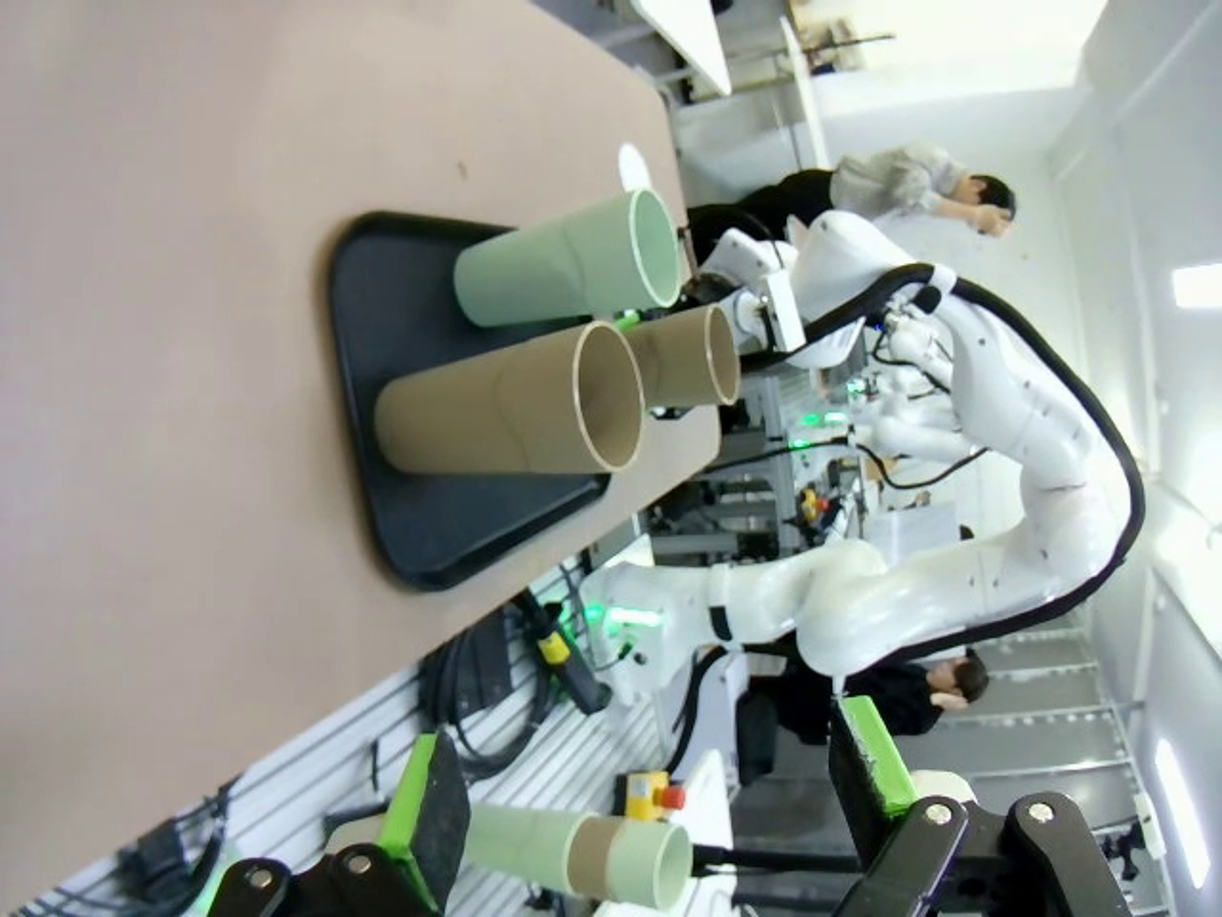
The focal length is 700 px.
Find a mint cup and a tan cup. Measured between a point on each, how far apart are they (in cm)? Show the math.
Mint cup: at (604, 258), depth ≈ 44.6 cm
Tan cup: at (545, 405), depth ≈ 36.0 cm
Offset across the image ≈ 11.0 cm
Depth offset = 44.6 - 36.0 = 8.6 cm
Distance = √(offset across the image² + depth offset²) = √(11.0² + 8.6²) = 14.0 cm
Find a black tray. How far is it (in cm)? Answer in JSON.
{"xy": [443, 526], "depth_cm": 49.4}
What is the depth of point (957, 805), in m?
0.088
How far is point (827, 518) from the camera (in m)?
2.367
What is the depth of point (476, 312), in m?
0.524
